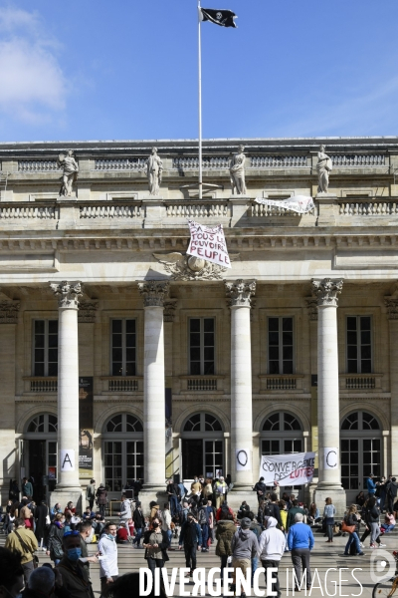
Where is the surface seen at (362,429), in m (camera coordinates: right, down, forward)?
(6.20, 4.92, 41.47)

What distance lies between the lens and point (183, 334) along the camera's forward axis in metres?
42.1

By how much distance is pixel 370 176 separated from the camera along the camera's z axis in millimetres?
42562

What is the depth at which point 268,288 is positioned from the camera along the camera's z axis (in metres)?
40.6

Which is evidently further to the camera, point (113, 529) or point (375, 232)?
point (375, 232)

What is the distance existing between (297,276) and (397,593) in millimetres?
18132

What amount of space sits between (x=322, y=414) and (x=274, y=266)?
208 inches

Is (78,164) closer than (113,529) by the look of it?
No

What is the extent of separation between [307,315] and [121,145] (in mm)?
11623

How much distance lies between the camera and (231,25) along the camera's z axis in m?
41.7

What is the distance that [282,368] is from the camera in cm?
4178

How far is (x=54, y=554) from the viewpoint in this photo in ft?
68.8

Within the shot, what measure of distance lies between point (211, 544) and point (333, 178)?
16.3 m

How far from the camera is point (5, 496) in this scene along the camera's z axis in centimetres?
4128

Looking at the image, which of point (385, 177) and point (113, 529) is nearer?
point (113, 529)

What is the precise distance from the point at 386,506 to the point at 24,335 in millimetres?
15147

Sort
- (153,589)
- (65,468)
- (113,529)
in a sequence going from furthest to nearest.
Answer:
(65,468)
(113,529)
(153,589)

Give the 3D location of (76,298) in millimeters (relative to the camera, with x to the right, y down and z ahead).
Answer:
(-4254, -17, 37875)

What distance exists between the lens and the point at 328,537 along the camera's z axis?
3234cm

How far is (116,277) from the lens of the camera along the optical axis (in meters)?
37.7

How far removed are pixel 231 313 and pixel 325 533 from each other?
8.53m

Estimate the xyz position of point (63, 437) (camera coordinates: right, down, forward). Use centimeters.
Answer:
(-463, 470, 3728)

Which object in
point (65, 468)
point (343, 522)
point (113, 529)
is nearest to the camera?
point (113, 529)
